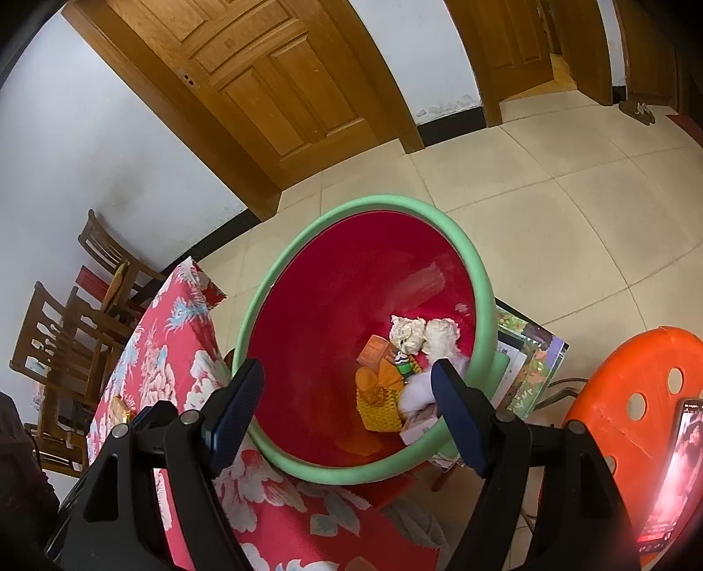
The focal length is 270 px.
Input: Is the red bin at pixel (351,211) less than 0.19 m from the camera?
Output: no
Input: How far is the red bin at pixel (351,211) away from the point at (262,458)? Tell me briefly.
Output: Around 0.232 m.
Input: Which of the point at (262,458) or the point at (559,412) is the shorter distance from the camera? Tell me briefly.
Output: It looks like the point at (262,458) is nearer.
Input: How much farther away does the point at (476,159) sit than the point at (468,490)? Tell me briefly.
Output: About 0.494 m.
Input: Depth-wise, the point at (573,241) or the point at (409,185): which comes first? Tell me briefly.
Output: The nearer one is the point at (573,241).
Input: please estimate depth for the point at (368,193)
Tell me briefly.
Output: I'd estimate 1.152 m.
